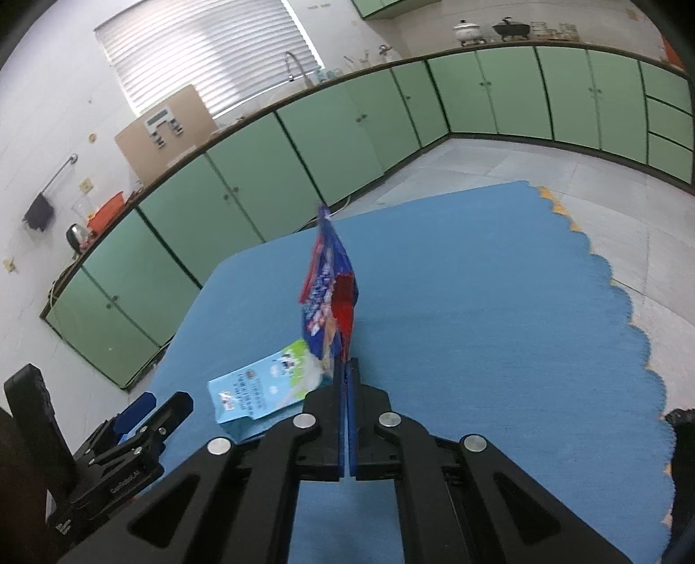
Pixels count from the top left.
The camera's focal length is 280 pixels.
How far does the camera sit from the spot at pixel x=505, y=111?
143.4 centimeters
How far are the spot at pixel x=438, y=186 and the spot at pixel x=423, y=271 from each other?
137.5 centimeters
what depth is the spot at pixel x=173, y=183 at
108.7 centimeters
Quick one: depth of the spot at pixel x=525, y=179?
116.6 centimeters
